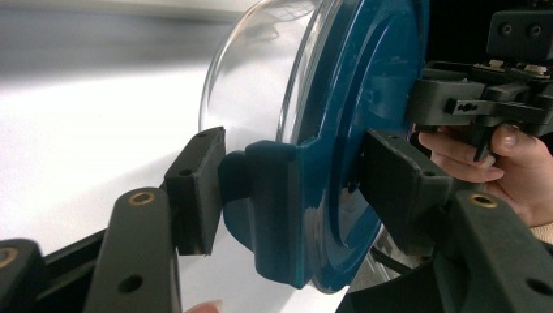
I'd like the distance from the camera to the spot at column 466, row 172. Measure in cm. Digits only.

21.7

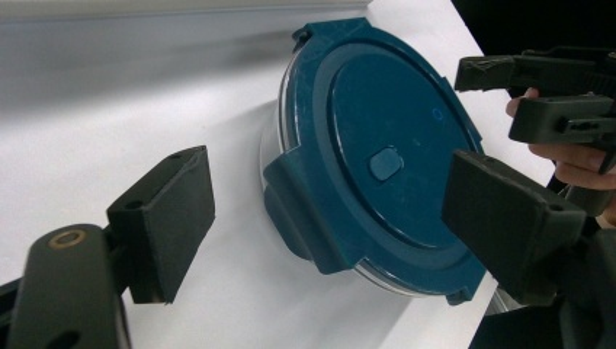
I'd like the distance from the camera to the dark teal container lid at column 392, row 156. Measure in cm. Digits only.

14.7

